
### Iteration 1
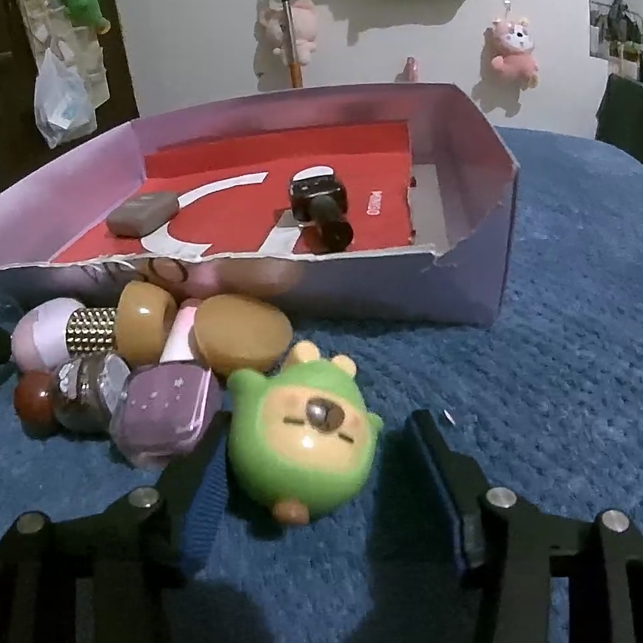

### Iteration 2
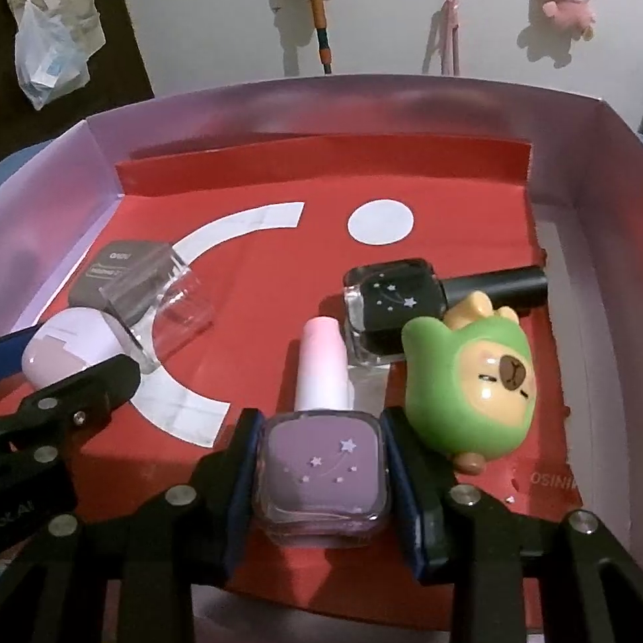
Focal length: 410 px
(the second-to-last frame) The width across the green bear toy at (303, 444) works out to 0.039 m.
